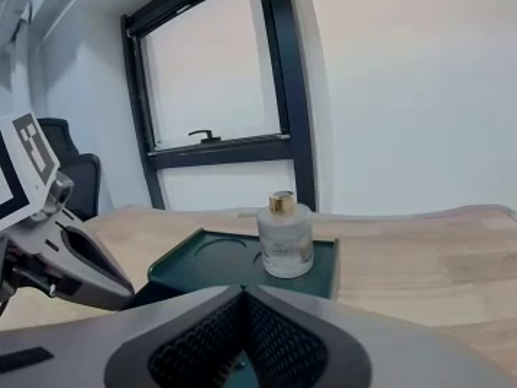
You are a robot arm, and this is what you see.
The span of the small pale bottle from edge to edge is 0.059 metres.
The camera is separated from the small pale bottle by 0.232 metres.
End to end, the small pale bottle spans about 0.100 metres.
